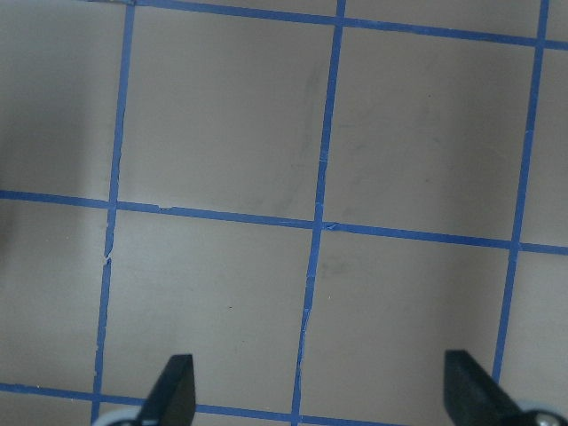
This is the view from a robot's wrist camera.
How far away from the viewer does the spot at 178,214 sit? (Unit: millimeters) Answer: Approximately 486 mm
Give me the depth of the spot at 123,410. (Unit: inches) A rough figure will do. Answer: Approximately 20 in
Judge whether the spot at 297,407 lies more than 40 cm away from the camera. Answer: Yes
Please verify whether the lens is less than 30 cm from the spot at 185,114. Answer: No
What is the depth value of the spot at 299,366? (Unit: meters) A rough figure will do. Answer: Approximately 0.50 m
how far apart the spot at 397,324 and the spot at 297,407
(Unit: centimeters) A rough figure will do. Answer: Approximately 16 cm
